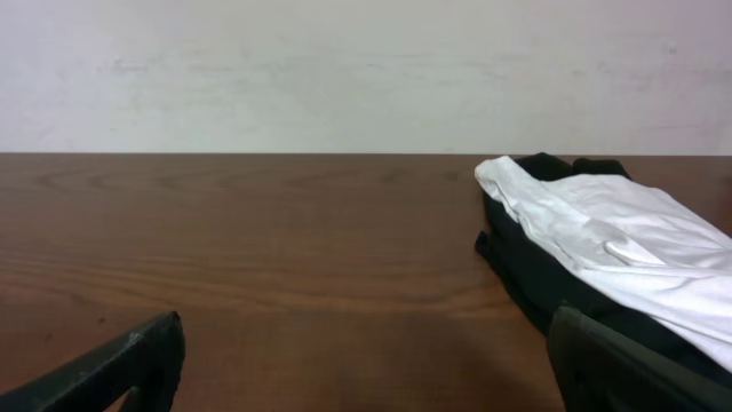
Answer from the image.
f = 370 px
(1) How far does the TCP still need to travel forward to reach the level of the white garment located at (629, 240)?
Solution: around 22.7cm
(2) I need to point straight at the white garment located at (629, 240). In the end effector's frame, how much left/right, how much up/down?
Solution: right by 24.6cm, down by 10.2cm
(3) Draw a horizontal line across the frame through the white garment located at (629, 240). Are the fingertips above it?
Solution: no
